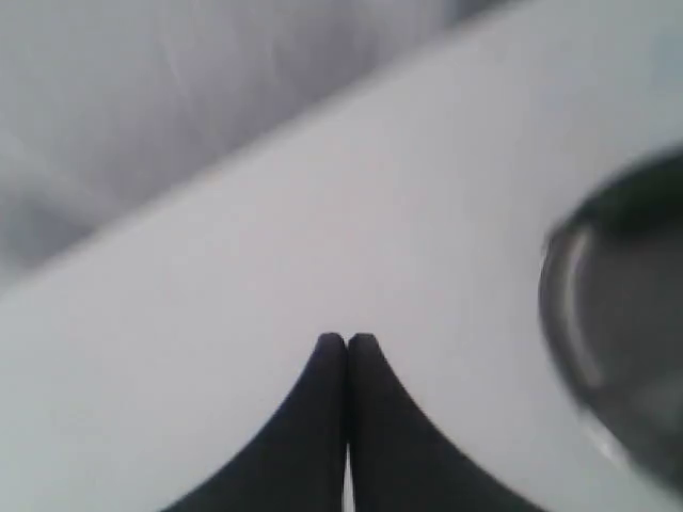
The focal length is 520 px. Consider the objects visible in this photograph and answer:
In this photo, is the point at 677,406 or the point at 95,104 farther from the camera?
the point at 95,104

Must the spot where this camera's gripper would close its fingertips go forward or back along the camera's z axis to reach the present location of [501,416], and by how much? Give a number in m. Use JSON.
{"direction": "forward", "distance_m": 0.189}

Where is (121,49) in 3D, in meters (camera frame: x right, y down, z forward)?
(-0.216, -0.181, 0.524)

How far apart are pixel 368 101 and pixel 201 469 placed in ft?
1.261

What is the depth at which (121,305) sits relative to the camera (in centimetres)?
53.8

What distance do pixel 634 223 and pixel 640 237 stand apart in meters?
0.012

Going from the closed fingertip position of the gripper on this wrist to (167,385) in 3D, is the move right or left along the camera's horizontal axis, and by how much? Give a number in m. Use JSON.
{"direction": "left", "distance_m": 0.147}

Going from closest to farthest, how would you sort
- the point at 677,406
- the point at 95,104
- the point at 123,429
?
the point at 677,406
the point at 123,429
the point at 95,104

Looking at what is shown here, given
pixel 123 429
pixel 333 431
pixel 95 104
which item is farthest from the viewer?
pixel 95 104

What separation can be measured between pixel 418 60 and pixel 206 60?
0.227 metres

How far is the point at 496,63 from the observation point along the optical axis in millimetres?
510

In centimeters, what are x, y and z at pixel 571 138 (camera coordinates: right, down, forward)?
(17.9, -7.3, 41.0)

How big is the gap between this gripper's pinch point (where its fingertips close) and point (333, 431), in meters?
0.042

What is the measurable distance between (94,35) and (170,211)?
0.193 metres

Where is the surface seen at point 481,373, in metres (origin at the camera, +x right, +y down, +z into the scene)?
(0.089, 0.088, 0.329)

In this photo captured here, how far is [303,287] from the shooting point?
44.0 cm

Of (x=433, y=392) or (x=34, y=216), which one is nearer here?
(x=433, y=392)

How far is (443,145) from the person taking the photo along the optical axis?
0.472 meters

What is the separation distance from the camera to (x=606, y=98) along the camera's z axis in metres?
0.419

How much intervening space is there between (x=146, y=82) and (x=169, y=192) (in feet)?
0.446

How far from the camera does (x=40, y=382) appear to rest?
524mm

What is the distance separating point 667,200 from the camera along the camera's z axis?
340 mm

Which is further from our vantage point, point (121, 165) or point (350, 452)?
point (121, 165)

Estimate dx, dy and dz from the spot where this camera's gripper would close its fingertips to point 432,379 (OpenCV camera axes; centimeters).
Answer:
(5.9, 6.3, 22.1)

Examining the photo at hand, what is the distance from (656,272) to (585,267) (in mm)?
39

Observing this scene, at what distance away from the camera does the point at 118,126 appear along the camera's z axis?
0.578m

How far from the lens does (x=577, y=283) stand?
333 mm
